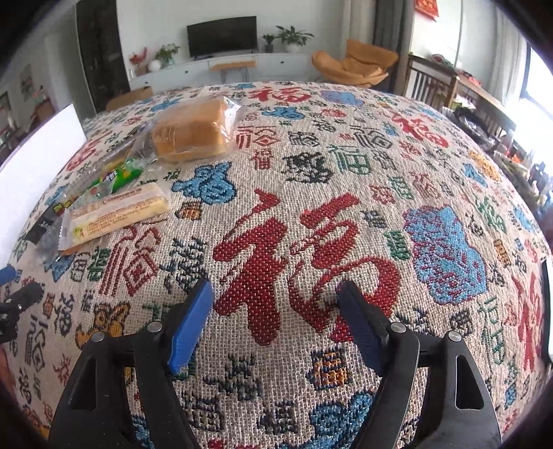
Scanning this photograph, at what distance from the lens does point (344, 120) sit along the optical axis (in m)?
0.268

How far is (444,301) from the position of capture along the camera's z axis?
0.351ft

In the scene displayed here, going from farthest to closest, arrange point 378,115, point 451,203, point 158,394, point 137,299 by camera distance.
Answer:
point 378,115
point 451,203
point 137,299
point 158,394

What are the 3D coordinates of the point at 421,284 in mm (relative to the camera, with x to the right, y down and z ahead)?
(101, 38, 117)

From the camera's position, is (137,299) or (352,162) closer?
(137,299)

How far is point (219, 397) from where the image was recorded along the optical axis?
80mm

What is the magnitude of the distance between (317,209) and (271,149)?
3.57 inches

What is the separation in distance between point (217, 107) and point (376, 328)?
214 millimetres

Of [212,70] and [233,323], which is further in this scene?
[212,70]

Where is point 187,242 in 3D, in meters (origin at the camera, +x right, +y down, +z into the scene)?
(-0.060, 0.010, 0.139)

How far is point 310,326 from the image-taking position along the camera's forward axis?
0.106 m

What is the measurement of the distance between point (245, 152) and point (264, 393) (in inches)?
7.93

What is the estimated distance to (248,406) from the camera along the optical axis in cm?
7.8

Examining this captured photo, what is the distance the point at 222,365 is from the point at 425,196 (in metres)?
0.221

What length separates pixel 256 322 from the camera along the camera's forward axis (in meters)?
0.107

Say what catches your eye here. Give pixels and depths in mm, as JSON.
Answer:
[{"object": "bread pack", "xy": [194, 131], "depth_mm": 168}, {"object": "bench cloth", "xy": [311, 180], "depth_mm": 182}]

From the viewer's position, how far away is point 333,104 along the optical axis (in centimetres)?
31.6

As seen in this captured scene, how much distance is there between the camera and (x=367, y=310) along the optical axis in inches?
3.16
